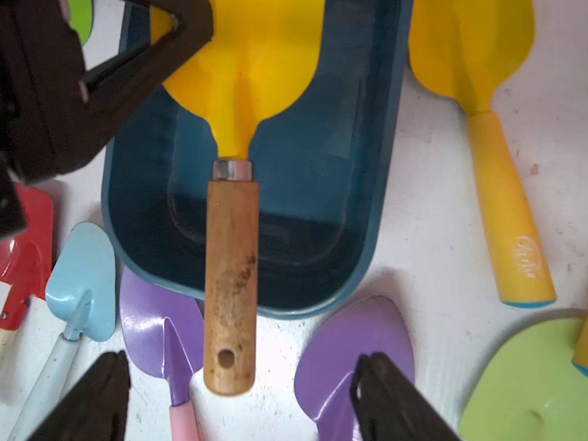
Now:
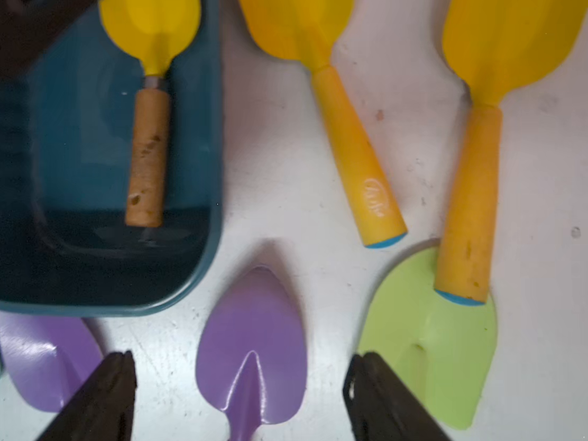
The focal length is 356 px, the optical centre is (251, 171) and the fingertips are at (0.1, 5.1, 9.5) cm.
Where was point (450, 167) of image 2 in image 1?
out of view
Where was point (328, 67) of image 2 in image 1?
[488, 113]
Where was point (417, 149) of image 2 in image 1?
[572, 212]
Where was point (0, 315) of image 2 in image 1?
[124, 279]
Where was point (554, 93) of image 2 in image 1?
out of view
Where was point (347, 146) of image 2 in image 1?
[497, 195]
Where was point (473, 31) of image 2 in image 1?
out of view
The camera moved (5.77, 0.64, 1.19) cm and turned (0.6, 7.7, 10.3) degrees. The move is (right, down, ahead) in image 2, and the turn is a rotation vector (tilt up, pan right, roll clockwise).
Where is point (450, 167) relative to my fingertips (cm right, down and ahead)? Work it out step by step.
In image 1: out of view, so can't triangulate
Depth by eye ≈ 22.0 cm
Right of the camera = (x - centre x) × depth / focal length = (450 - 251) × 22.0 / 356 = 12.3 cm
Down from the camera = (y - centre y) × depth / focal length = (167 - 171) × 22.0 / 356 = -0.2 cm
From the fingertips = (right, down, depth) - fingertips = (12.3, -0.2, 22.0) - (0.1, 5.1, 9.5) = (12.2, -5.3, 12.5) cm
Between the fingers? no
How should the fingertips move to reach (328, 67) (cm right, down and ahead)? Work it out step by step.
In image 1: (488, 113)
Lens distortion: small
Corrected for the turn = (488, 113) rotated by (-0.6, -7.7, -10.3) degrees = (412, 87)
Parallax in x = 412 - 328 = 84 px
Pixels from centre = 412 - 251 = 161 px
Depth = (focal length × move right - pixels from centre × move ahead) / parallax = (356 × 5.77 - 161 × 1.19) / 84 = (2054.12 - 191.59) / 84 = 1862.53 / 84 = 22.2 cm
Right of the camera ≈ 4.8 cm
Down from the camera ≈ -6.0 cm
From the fingertips = (right, down, depth) - fingertips = (4.8, -6.0, 22.2) - (0.1, 5.1, 9.5) = (4.7, -11.1, 12.7) cm
Between the fingers? no
